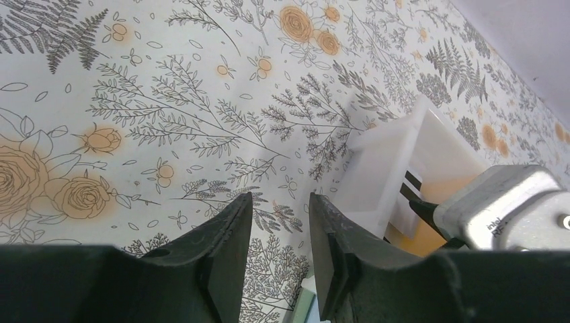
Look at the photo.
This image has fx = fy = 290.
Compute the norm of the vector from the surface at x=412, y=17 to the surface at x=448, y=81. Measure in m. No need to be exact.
0.10 meters
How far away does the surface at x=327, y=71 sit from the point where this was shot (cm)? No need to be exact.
30 centimeters
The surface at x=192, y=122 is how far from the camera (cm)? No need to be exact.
22 centimeters
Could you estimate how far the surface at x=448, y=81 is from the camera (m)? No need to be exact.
0.41 meters
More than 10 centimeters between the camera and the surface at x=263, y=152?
Yes
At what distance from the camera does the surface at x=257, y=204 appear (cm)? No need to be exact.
24 centimeters
